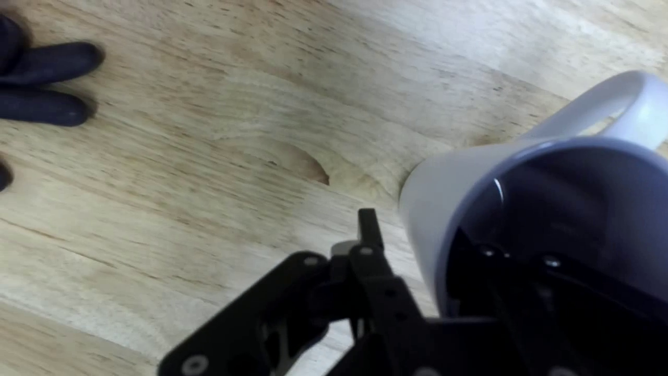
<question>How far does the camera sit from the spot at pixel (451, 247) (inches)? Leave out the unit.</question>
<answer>5.4</answer>
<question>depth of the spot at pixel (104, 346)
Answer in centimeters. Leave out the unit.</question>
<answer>26.1</answer>
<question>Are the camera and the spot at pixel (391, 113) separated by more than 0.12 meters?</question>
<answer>Yes</answer>
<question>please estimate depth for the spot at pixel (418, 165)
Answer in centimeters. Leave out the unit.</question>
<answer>23.4</answer>
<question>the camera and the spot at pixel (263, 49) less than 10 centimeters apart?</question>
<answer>No</answer>
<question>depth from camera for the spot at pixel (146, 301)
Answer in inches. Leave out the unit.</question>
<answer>10.1</answer>
